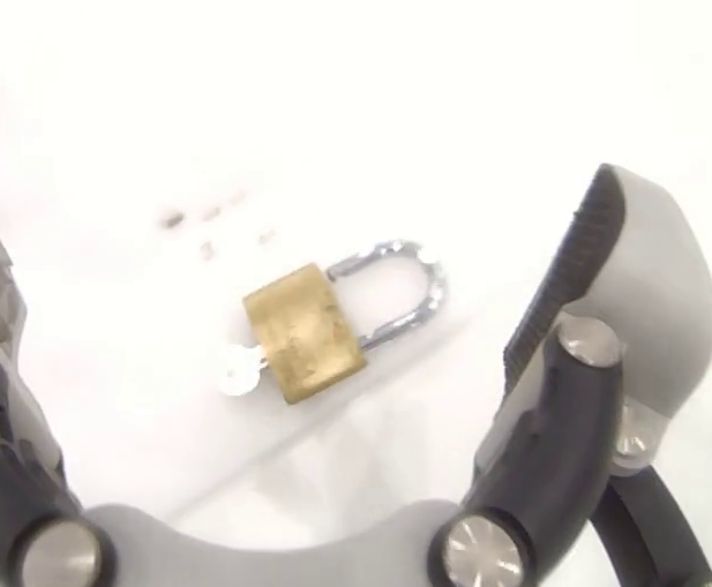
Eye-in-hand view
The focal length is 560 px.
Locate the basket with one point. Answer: not visible
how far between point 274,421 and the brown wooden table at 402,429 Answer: not in view
Does the photo show a silver shackle? Answer: yes
